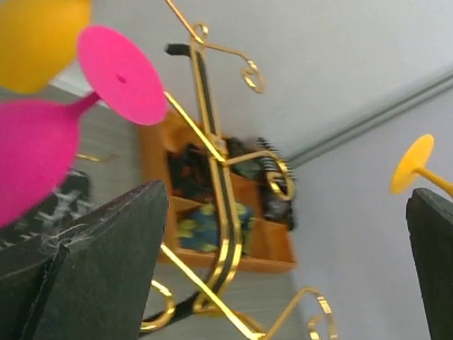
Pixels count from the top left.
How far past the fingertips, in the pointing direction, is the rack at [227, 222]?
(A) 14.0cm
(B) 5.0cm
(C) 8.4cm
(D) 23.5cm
C

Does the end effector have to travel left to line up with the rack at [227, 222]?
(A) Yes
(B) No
A

